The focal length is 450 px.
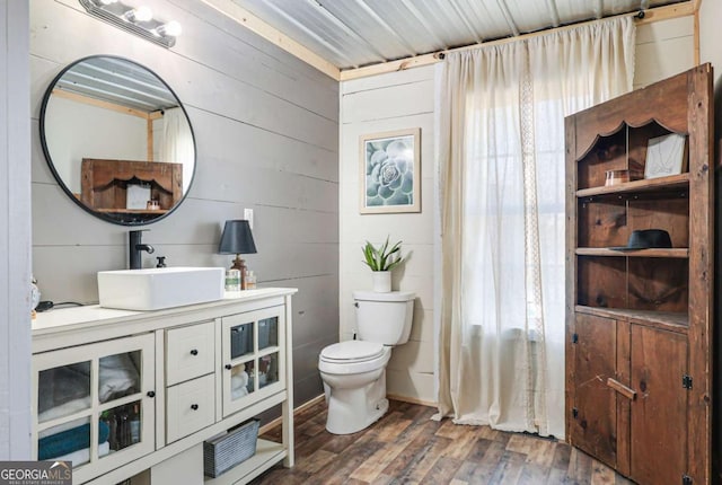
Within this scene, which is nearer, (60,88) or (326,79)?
(60,88)

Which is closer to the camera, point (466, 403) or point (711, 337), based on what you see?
point (711, 337)

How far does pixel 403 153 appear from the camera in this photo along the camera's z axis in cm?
322

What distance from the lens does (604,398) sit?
7.52ft

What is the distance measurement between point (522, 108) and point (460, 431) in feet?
6.57

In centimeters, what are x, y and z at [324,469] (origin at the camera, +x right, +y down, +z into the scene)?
(-19, 115, 226)

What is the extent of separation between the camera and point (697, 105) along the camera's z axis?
6.01ft

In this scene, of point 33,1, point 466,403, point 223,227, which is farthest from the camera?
point 466,403

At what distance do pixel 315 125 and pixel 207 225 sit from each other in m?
1.23

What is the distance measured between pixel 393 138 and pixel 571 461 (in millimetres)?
2284

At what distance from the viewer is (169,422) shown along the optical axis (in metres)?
1.66

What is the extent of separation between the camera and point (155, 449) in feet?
5.29

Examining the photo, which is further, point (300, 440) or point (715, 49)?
point (300, 440)

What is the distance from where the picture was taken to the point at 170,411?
5.48 feet

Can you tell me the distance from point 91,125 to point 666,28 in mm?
2945

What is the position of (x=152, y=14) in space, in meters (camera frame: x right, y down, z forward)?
(-0.94, -1.04, 2.02)

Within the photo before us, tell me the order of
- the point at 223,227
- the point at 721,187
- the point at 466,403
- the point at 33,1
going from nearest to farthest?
the point at 33,1 → the point at 721,187 → the point at 223,227 → the point at 466,403

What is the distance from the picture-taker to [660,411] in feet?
6.54

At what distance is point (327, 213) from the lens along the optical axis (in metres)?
3.31

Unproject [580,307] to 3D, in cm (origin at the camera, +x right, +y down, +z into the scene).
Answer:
(120, 35, 243)

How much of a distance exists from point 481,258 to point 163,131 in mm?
1956

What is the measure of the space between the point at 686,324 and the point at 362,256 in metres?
2.02

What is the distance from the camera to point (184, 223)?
7.18 feet
